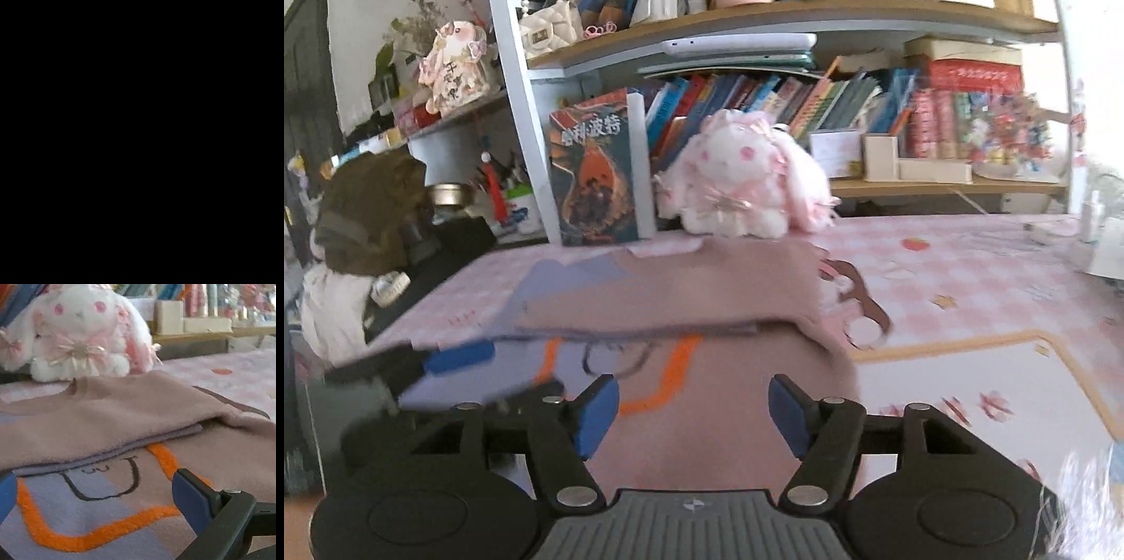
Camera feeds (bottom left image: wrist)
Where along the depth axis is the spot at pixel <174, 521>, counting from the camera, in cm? I'd say 20.3 centimeters.
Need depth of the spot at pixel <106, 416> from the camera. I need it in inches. I'd estimate 13.1 inches.
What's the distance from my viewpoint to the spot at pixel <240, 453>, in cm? About 29.1 centimeters from the camera.
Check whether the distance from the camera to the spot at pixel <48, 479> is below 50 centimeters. yes
